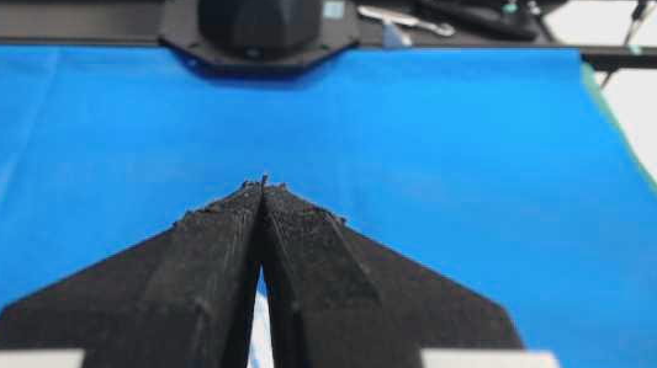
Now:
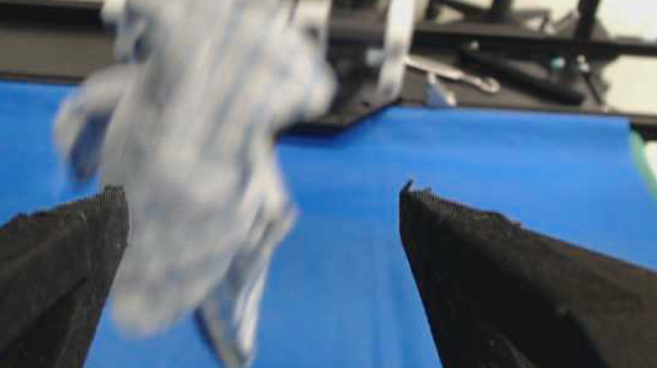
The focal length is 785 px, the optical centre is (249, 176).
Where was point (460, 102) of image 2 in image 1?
[416, 43]
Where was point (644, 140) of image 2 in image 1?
[594, 69]
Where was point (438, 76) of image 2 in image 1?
[394, 23]
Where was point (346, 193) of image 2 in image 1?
[309, 126]
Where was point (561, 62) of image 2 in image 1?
[513, 7]
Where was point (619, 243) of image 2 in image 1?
[573, 156]
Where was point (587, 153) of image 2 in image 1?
[540, 82]
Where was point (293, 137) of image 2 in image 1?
[255, 80]
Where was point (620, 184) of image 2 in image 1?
[573, 106]
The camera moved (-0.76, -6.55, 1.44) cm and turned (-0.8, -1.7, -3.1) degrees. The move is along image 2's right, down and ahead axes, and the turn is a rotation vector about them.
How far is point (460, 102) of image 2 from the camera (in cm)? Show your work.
Same point in image 1: (416, 43)
Lens distortion: small
Without the rotation = (416, 43) rotated by (0.8, 1.7, 3.1) degrees = (448, 41)
Parallax in y = 41 - 102 = -61 px
Pixels from centre = 41 - 176 = -135 px
Depth = (focal length · move down - pixels from centre · move ahead) / parallax = (785 · (-6.55) - (-135) · 1.44) / (-61) = (-5141.75 - (-194.4)) / (-61) = -4947.35 / (-61) = 81.1 cm
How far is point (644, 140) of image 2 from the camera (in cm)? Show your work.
Same point in image 1: (594, 69)
Lens distortion: small
Without the rotation = (594, 69) rotated by (0.8, 1.7, 3.1) degrees = (629, 76)
Parallax in y = 76 - 140 = -64 px
Pixels from centre = 76 - 176 = -100 px
Depth = (focal length · move down - pixels from centre · move ahead) / parallax = (785 · (-6.55) - (-100) · 1.44) / (-64) = (-5141.75 - (-144)) / (-64) = -4997.75 / (-64) = 78.1 cm
